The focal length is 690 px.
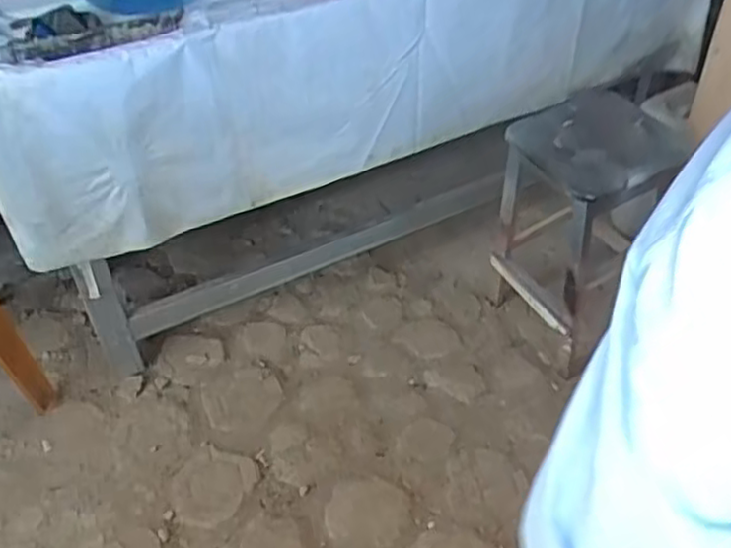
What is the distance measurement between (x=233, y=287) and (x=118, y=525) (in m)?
0.586

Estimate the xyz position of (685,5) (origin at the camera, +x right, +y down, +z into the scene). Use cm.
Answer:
(97.0, -81.6, 210.8)

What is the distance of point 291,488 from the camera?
58.32 inches

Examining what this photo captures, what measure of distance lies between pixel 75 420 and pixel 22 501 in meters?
0.216

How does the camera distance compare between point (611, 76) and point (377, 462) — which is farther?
point (611, 76)

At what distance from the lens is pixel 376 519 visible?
4.707ft

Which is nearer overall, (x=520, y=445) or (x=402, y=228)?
(x=520, y=445)

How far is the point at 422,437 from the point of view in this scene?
1591 mm

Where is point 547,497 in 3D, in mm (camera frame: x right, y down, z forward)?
(96, 118, 368)

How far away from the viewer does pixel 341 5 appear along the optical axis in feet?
4.940

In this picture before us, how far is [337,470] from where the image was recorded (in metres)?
1.514

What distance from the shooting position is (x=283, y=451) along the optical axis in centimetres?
155.2

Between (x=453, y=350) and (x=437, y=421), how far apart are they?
22.8 centimetres

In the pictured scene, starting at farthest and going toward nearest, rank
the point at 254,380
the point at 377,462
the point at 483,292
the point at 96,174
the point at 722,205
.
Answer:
1. the point at 483,292
2. the point at 254,380
3. the point at 377,462
4. the point at 96,174
5. the point at 722,205

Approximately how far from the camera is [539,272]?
1939 millimetres

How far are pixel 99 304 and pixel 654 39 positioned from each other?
1.751m

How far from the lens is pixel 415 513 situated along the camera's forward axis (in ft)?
4.758

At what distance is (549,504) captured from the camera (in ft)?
1.195

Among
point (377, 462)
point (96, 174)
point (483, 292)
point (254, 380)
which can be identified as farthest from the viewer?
point (483, 292)

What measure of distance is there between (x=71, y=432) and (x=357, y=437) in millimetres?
687

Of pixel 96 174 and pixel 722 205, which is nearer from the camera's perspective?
pixel 722 205

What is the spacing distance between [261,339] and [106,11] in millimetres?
848

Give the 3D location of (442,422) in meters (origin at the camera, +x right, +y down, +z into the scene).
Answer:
(0.179, 0.346, 1.619)
